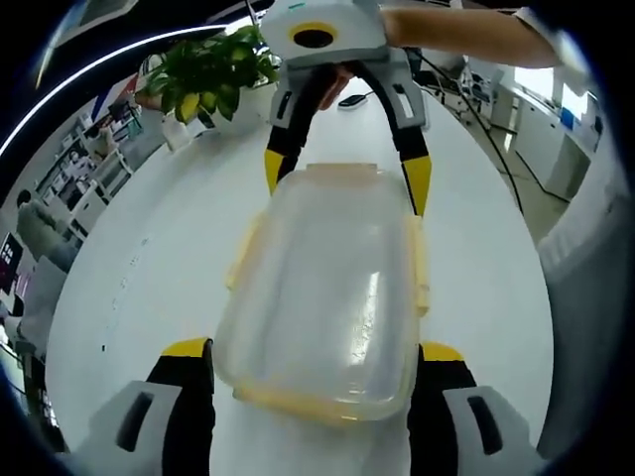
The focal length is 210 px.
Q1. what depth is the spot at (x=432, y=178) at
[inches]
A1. 9.8in

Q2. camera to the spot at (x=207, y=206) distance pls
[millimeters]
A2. 302mm

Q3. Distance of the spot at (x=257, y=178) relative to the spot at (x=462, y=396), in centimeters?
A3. 35.0cm

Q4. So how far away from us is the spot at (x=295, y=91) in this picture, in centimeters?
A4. 13.7cm

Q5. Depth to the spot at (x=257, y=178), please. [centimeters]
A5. 31.8cm

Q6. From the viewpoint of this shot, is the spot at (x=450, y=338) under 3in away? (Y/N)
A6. N

